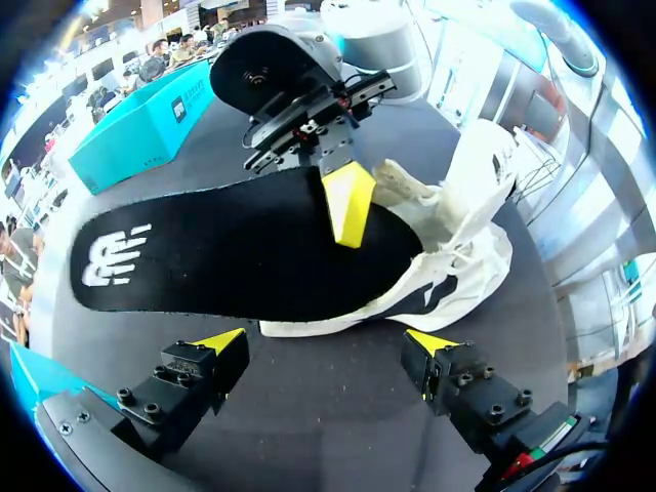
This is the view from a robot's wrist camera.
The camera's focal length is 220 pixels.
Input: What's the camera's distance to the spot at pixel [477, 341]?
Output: about 18.3 cm
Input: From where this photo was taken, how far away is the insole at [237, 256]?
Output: about 8.4 cm
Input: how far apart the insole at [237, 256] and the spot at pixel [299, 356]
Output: about 13.4 cm
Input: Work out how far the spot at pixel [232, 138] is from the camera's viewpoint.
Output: about 34.2 cm
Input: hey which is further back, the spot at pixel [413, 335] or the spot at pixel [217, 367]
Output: the spot at pixel [413, 335]
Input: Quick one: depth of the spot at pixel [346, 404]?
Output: about 15.8 cm
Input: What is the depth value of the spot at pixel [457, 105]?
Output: about 210.3 cm
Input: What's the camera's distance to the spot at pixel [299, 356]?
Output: about 17.9 cm
